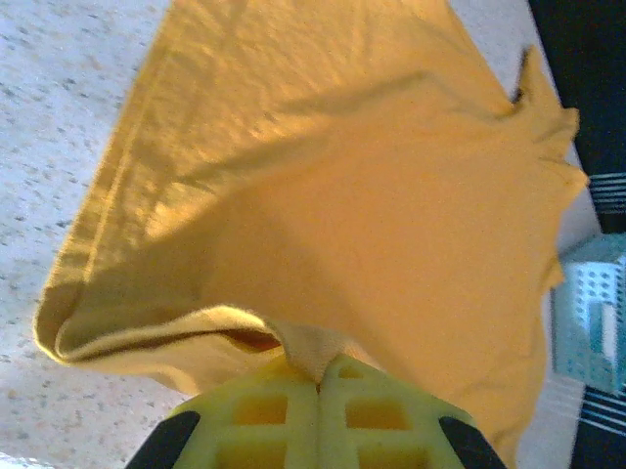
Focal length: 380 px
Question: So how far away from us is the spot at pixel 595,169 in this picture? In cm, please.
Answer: Roughly 70.5 cm from the viewpoint.

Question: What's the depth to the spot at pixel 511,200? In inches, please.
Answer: Approximately 19.2 in.

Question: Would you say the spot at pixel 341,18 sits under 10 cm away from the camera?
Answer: No

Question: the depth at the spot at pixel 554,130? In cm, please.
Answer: 58.3 cm.

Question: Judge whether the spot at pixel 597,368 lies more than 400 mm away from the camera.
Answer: Yes

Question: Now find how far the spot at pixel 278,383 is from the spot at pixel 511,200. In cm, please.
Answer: Around 49.6 cm.

